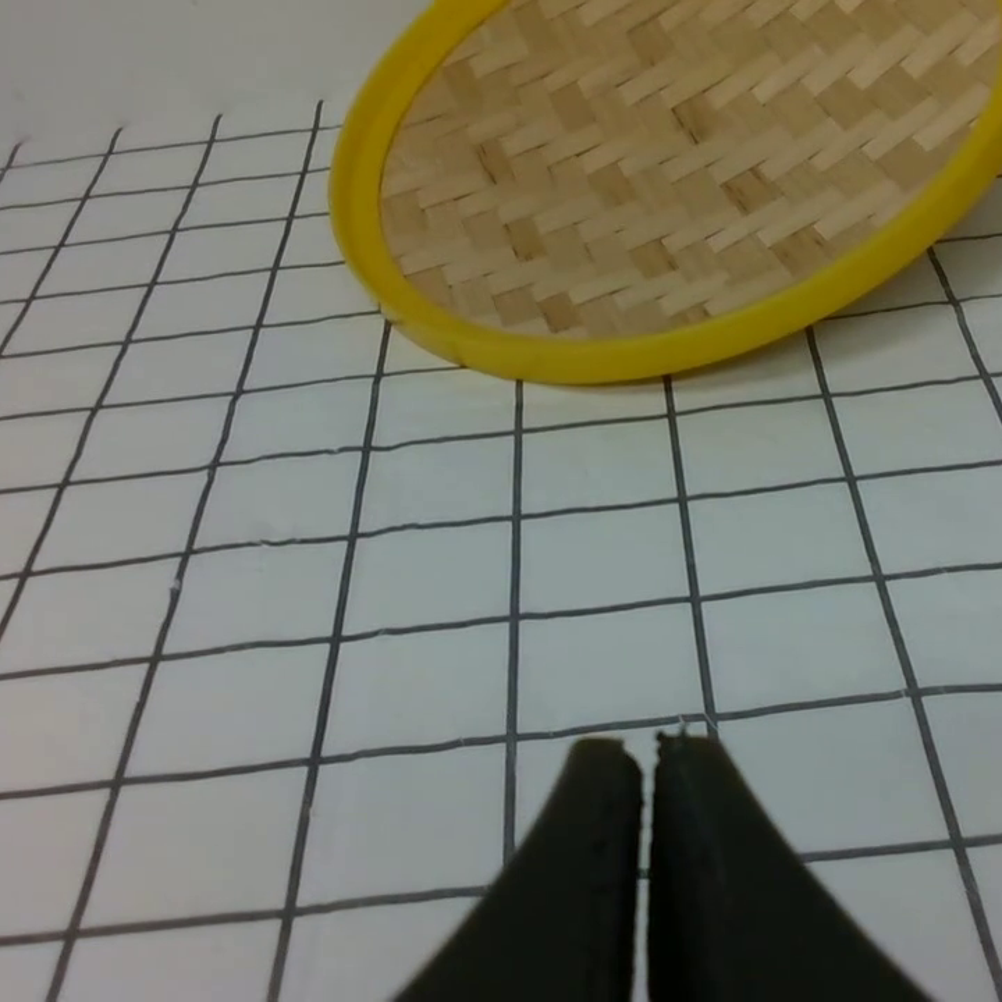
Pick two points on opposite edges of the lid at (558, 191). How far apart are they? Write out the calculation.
True size ≈ 21.9 cm
Opposite edges: (330, 191), (983, 191)
Apparent size = 983 − 330 = 653 px
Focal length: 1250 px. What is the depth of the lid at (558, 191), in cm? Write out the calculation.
Distance from the camera = focal length × true size ÷ apparent size = 1250 × 21.9 ÷ 653 = 41.9 cm
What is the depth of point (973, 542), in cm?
32.9
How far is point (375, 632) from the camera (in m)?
0.32
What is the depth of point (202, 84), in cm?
55.3
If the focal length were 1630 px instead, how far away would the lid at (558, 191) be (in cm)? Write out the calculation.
Distance from the camera = focal length × true size ÷ apparent size = 1630 × 21.9 ÷ 653 = 54.7 cm
